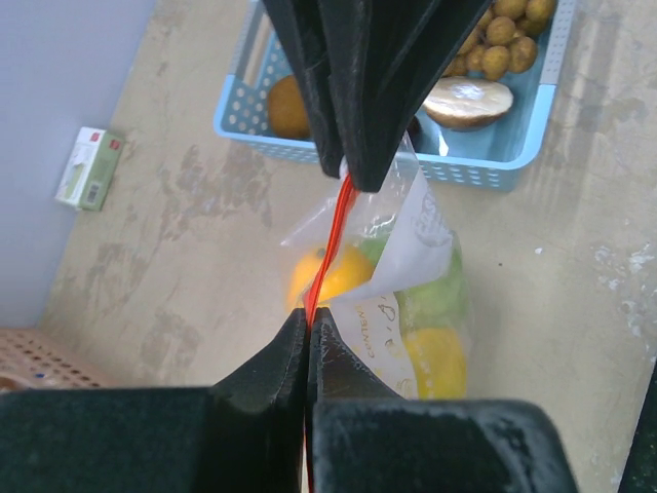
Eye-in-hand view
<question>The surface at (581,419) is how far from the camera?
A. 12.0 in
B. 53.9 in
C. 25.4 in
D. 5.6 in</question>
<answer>A. 12.0 in</answer>
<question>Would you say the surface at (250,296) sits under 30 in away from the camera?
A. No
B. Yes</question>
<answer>B. Yes</answer>
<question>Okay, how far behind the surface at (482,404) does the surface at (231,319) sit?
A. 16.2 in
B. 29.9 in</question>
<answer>A. 16.2 in</answer>
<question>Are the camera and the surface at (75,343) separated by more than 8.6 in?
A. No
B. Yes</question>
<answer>B. Yes</answer>
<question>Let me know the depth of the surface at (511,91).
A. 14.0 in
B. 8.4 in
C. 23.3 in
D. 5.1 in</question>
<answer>A. 14.0 in</answer>
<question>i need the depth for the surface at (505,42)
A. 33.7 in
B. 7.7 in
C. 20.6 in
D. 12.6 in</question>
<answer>D. 12.6 in</answer>
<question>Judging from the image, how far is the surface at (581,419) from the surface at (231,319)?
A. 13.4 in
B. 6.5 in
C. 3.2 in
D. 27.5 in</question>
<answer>A. 13.4 in</answer>
